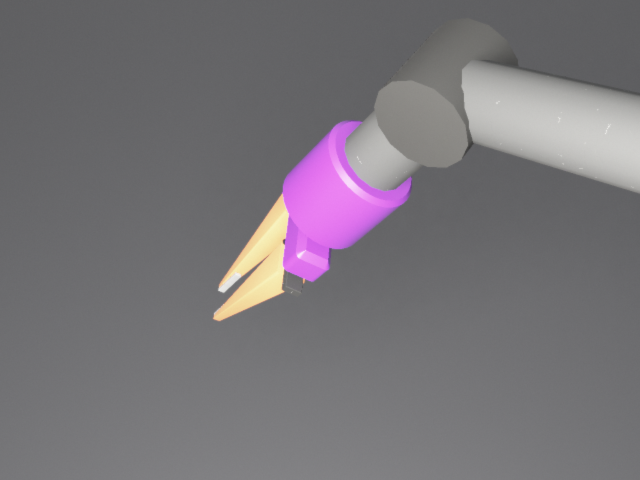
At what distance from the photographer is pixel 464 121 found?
45.0 centimetres

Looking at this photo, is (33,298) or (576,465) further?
(33,298)

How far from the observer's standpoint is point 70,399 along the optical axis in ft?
3.03

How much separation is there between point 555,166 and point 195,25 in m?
1.01

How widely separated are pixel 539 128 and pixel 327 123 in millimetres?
782

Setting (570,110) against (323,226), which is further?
(323,226)

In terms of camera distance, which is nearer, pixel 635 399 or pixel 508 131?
pixel 508 131

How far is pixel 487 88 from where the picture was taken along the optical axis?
0.44m

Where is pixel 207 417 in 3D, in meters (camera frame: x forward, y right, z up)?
(0.903, -0.117, -0.185)

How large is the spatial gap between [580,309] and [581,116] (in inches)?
23.84

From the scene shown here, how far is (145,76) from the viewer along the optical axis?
127.2cm

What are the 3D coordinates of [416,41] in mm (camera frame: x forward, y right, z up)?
(1296, 144, 297)

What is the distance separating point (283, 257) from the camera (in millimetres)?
563

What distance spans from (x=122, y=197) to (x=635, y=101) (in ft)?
2.70

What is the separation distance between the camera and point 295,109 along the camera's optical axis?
1.21 meters

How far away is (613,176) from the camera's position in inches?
15.78

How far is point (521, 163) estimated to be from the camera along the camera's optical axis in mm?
1121

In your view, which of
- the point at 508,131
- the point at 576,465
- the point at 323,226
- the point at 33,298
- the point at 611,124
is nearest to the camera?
the point at 611,124

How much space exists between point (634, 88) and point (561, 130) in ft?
2.86

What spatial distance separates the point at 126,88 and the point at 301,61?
0.26m

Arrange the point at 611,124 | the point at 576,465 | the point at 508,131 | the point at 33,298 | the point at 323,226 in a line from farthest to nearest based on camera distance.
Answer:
1. the point at 33,298
2. the point at 576,465
3. the point at 323,226
4. the point at 508,131
5. the point at 611,124

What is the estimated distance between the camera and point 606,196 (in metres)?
1.08

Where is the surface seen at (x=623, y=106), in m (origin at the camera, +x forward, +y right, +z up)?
(0.394, 0.138, 0.061)
